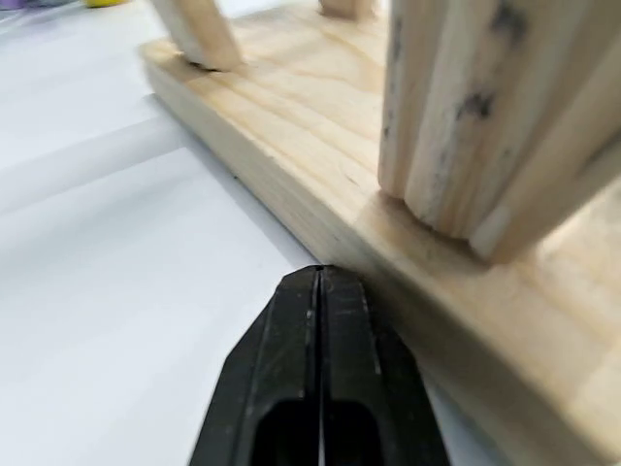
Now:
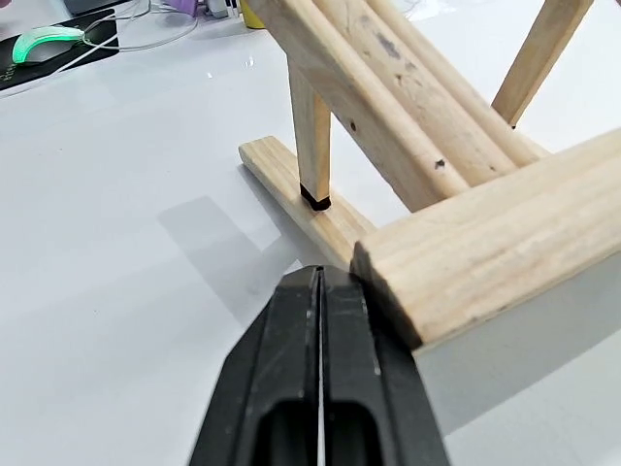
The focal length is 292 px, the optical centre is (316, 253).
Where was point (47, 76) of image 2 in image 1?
out of view
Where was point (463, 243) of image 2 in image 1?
moved
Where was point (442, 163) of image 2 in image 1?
moved
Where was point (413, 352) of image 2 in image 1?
on the gripper
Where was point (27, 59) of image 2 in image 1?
out of view
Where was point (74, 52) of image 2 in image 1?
out of view
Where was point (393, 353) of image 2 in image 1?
on the gripper
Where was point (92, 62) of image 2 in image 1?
out of view
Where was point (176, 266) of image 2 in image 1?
out of view
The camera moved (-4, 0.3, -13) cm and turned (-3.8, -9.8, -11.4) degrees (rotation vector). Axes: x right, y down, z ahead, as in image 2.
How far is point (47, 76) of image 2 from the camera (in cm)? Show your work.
In image 1: out of view, so can't triangulate
Estimated depth ≈ 46.2 cm
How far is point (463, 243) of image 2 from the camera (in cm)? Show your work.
In image 1: it moved, so can't triangulate
Estimated depth ≈ 7.0 cm
